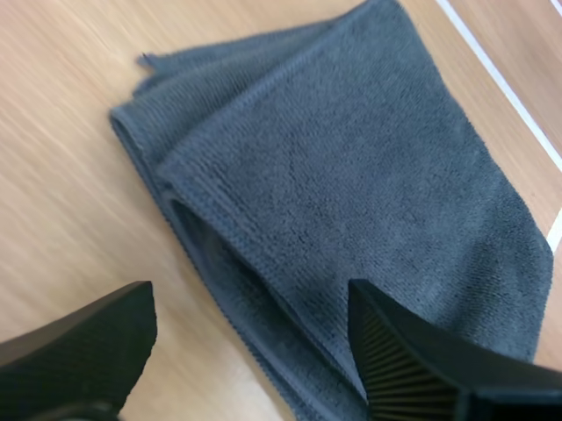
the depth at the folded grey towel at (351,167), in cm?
15.0 centimeters

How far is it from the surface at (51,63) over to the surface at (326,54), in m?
0.113 meters

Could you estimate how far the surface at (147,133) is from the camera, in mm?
124 millimeters

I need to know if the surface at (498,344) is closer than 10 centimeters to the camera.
No

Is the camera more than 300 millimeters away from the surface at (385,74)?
No

